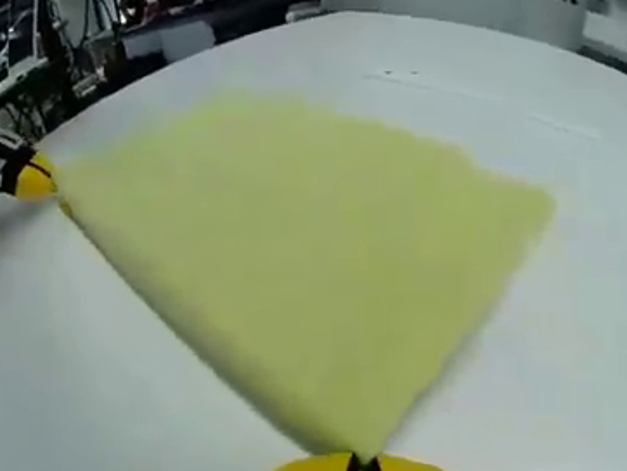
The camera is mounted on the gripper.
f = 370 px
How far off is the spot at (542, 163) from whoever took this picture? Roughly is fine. 250 millimeters
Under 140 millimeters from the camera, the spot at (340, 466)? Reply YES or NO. YES
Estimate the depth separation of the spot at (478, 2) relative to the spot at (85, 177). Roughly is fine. 497 millimeters
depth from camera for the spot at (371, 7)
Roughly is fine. 1971 millimeters
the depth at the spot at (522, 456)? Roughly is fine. 103 millimeters
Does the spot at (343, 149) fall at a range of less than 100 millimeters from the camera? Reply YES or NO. NO
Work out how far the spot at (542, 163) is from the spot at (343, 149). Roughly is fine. 161 millimeters
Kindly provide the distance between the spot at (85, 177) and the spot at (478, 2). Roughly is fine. 1043 millimeters
